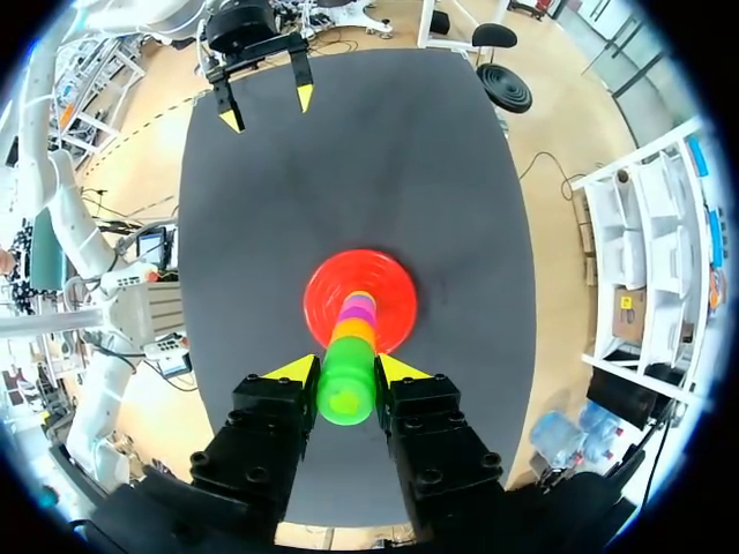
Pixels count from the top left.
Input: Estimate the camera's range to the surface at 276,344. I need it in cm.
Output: Roughly 38.5 cm.
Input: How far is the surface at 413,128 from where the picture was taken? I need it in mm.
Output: Roughly 373 mm.
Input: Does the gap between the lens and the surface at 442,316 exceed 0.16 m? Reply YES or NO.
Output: YES.
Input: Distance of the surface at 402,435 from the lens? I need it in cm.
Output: Roughly 6.3 cm.
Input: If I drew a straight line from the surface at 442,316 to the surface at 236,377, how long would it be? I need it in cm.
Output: Roughly 38.6 cm.
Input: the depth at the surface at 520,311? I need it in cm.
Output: Roughly 35.0 cm.
